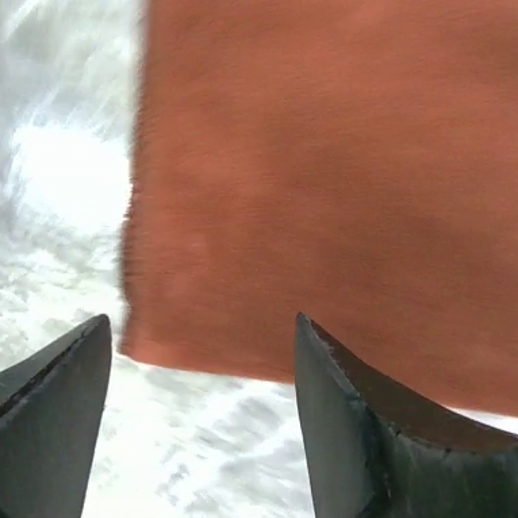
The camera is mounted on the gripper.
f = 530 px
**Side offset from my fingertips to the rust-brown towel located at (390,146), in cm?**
Right 6.6 cm

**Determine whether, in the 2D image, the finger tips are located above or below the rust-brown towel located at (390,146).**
Below

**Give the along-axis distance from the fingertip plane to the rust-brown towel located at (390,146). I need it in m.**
Approximately 0.073 m

